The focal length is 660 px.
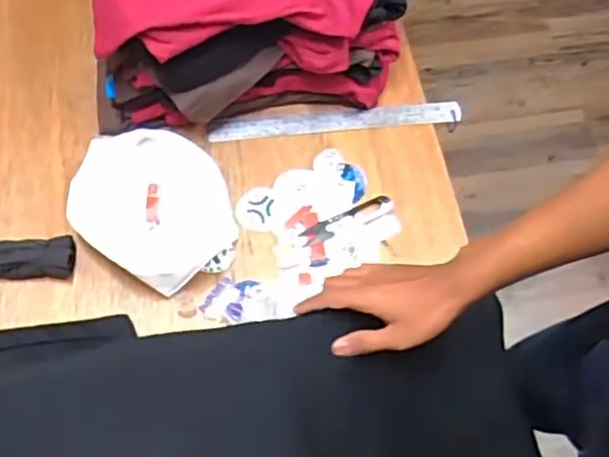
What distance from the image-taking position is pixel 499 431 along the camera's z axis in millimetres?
717

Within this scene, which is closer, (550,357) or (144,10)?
(144,10)

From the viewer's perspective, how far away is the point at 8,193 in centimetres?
78.0

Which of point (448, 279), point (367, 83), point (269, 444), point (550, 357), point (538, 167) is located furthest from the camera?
point (538, 167)

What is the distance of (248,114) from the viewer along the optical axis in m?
0.84

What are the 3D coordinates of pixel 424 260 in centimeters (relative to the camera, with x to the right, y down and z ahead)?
(14.4, 3.8, 79.5)

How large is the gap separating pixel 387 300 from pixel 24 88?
0.55 metres

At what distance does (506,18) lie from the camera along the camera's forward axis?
1946mm

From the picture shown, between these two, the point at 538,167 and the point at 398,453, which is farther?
the point at 538,167

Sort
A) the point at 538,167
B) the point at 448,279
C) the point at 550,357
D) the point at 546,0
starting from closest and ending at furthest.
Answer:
the point at 448,279 → the point at 550,357 → the point at 538,167 → the point at 546,0

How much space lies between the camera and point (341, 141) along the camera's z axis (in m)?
0.84

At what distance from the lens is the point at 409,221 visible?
2.649ft

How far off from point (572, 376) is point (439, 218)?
0.756ft

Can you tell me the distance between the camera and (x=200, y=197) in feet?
2.59

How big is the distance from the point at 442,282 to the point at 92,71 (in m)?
0.52

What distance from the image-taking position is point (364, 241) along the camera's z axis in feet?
2.62

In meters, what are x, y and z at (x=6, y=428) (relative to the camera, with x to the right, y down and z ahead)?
(-0.273, 0.183, 0.595)

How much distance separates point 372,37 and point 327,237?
0.816 feet

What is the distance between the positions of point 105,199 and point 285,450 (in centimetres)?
34.5

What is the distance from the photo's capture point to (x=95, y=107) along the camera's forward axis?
829 mm

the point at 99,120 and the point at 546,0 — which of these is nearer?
the point at 99,120

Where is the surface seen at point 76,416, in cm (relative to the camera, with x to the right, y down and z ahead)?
(-21.6, 17.8, 61.9)

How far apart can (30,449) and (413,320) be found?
0.38 m
